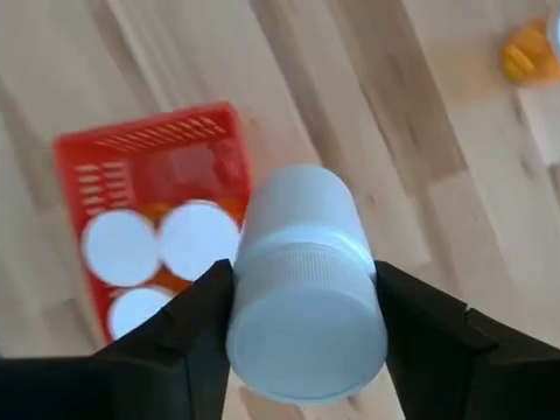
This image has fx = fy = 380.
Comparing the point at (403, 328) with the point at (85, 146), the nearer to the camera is the point at (403, 328).
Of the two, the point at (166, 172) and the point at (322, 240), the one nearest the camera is the point at (322, 240).
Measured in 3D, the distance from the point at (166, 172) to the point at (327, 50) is one hundred thirty-nine millimetres.
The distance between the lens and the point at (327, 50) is two hundred forty-nine millimetres.
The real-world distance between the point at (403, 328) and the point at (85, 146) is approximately two hundred twelve millimetres.
